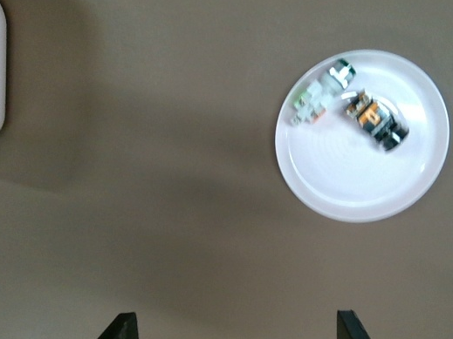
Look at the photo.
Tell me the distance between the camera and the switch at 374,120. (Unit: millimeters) 345 millimeters
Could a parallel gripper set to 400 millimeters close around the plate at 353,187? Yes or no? yes
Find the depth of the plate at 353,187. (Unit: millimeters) 394 millimeters
